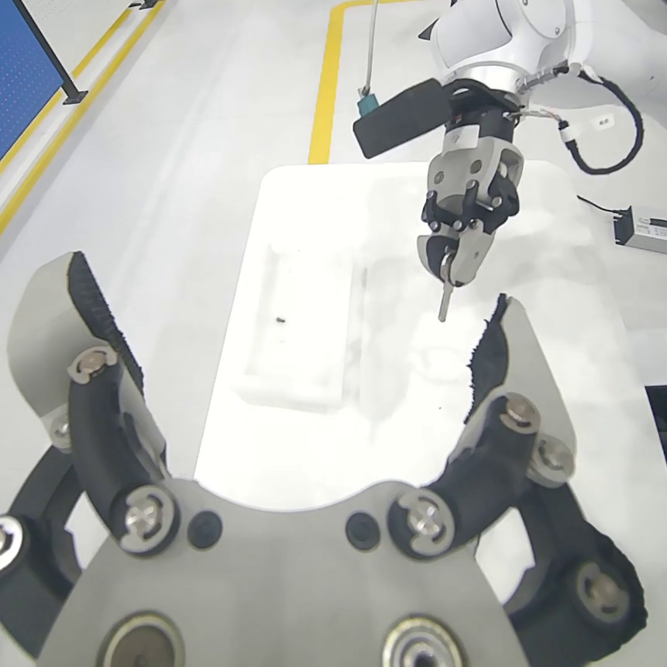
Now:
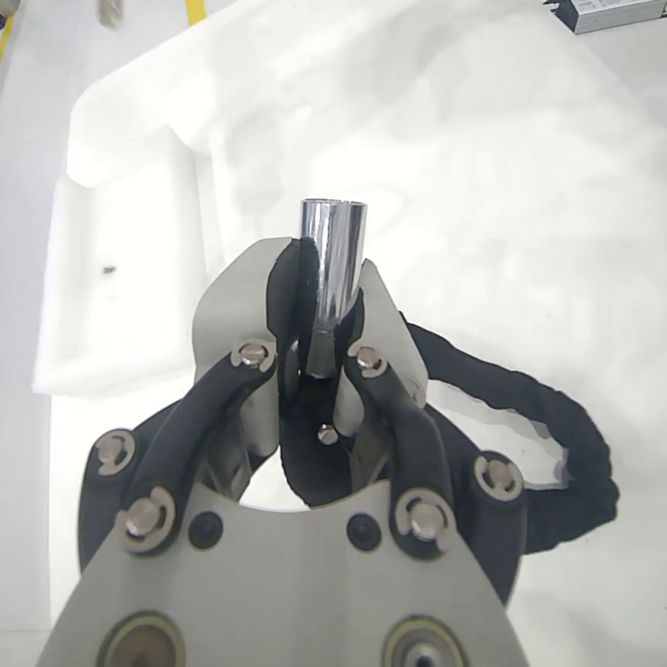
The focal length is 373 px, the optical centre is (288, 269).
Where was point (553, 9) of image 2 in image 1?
[615, 218]
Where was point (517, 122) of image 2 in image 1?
[567, 349]
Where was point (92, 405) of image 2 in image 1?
[247, 406]
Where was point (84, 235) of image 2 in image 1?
[267, 288]
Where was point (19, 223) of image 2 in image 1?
[113, 188]
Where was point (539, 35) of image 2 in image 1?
[598, 299]
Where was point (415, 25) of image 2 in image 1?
[526, 251]
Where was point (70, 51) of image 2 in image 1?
[208, 61]
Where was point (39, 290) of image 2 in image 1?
[113, 254]
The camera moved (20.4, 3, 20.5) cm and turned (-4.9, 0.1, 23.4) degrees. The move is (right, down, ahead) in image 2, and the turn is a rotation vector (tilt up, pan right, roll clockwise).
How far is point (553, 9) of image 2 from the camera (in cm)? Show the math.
Match in image 1: (615, 218)
Lens distortion: too large to triangulate
Depth ~ 107.2 cm
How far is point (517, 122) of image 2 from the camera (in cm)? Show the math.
Match in image 1: (567, 349)
Lens distortion: too large to triangulate
Depth ~ 31.2 cm
